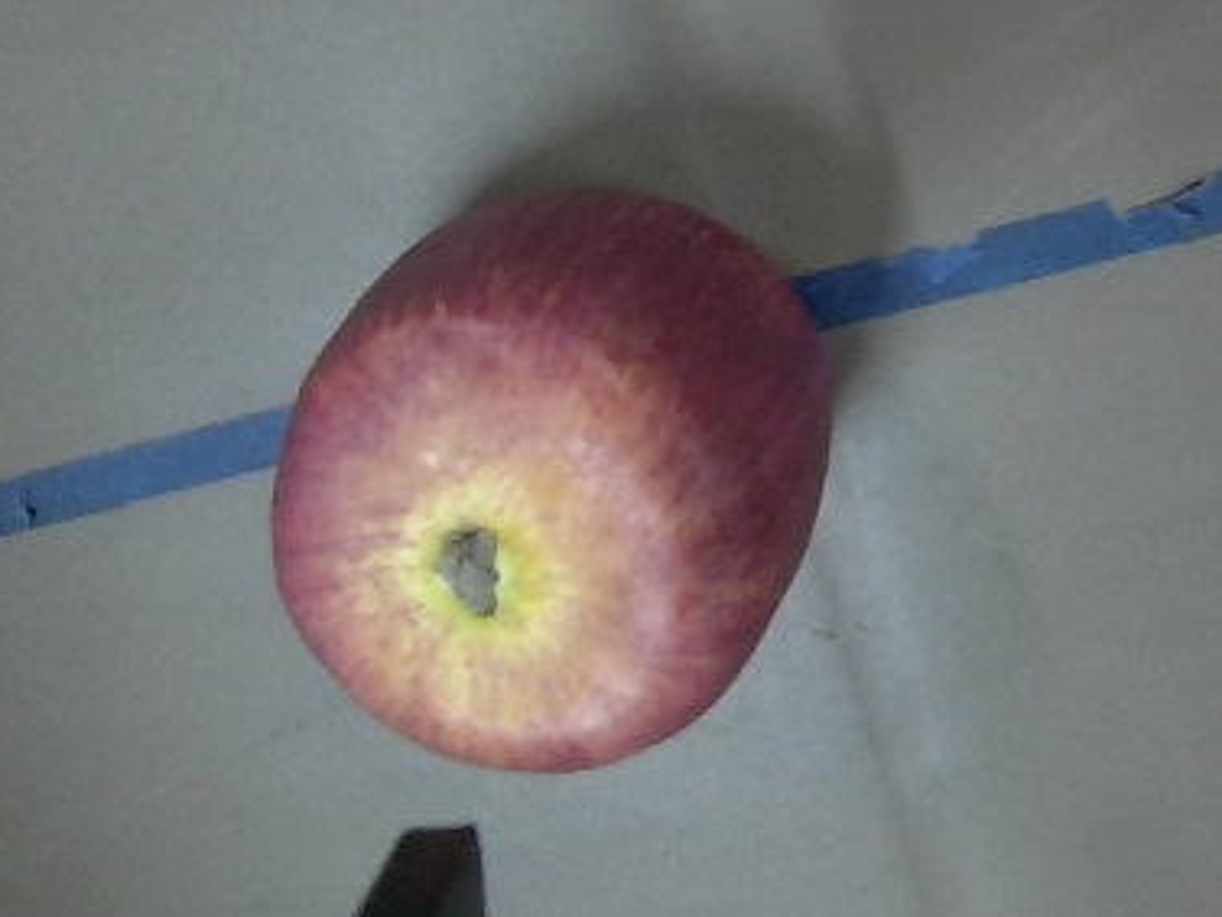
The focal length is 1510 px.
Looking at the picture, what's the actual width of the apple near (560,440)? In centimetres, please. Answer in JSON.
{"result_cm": 7.0}
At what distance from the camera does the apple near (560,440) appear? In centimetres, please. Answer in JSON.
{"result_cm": 19.4}
